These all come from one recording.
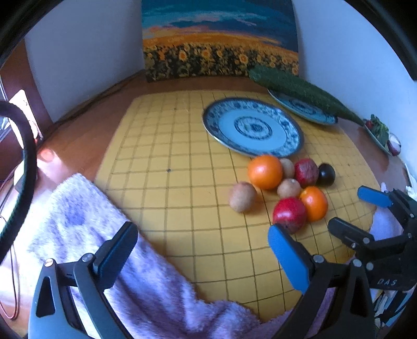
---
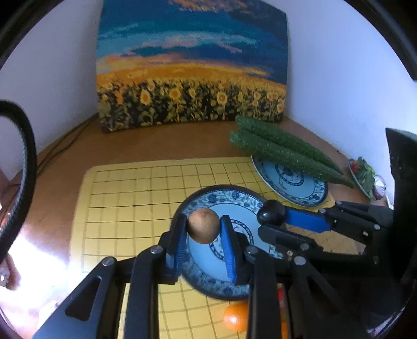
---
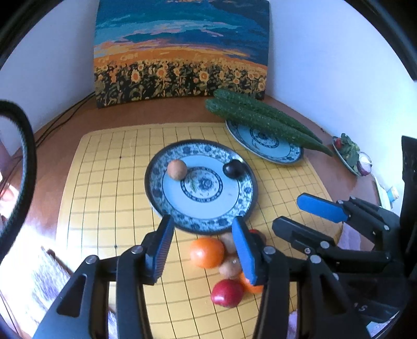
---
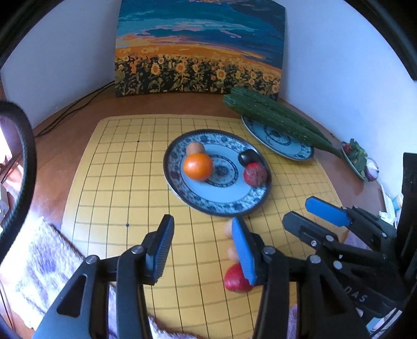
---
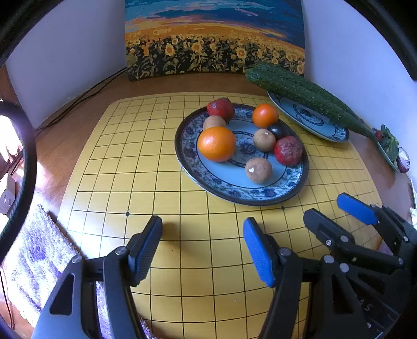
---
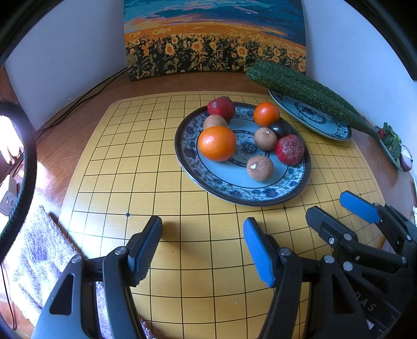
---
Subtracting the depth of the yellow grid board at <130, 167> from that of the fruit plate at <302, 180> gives -0.9 in.
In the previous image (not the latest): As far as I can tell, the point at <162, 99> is 9.2 in from the camera.
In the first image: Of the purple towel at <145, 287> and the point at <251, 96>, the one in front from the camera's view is the purple towel at <145, 287>.
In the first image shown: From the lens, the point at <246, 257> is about 4.6 in away.
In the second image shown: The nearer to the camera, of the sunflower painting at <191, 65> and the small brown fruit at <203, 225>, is the small brown fruit.
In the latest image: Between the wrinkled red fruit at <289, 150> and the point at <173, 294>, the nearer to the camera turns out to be the point at <173, 294>.
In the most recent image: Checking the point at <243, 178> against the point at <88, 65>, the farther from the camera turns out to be the point at <88, 65>.
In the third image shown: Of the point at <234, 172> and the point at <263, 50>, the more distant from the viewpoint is the point at <263, 50>.
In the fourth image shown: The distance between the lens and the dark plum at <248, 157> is 8.4 in.
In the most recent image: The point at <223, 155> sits 5.4 in from the camera.
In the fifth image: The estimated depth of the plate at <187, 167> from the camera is 5.5 in.
